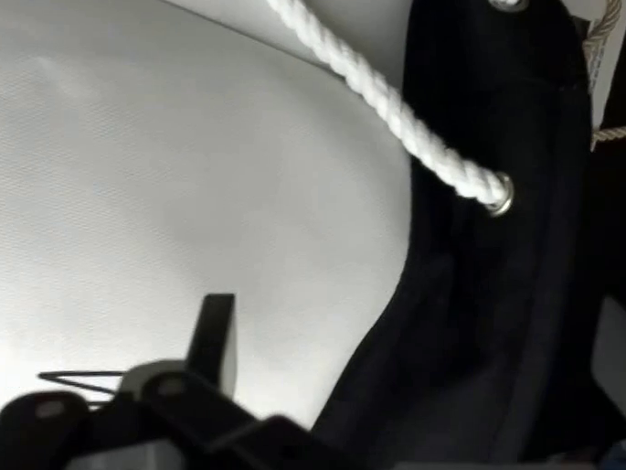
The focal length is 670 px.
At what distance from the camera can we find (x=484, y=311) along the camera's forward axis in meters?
0.355

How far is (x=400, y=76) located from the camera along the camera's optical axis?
0.393 m

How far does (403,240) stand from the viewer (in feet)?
1.152

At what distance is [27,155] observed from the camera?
26.7 centimetres

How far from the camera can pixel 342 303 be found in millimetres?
334

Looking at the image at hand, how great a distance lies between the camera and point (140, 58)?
11.72 inches

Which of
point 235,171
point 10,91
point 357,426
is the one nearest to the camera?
point 10,91

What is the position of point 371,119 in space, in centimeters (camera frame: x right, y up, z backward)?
(3.0, 6.0, -35.4)

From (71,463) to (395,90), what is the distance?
28.6 centimetres

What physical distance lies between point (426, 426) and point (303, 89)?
0.186 meters

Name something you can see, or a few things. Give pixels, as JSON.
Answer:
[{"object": "dark rim band", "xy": [474, 102]}]

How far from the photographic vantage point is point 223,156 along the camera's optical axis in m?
0.308

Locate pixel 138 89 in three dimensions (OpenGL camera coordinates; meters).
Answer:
(-0.077, 0.064, -0.294)

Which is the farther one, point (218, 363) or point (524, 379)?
point (524, 379)

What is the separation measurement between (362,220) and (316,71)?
3.14 inches

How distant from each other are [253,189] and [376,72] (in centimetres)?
9.4

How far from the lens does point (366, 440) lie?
13.86 inches

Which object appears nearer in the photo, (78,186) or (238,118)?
(78,186)
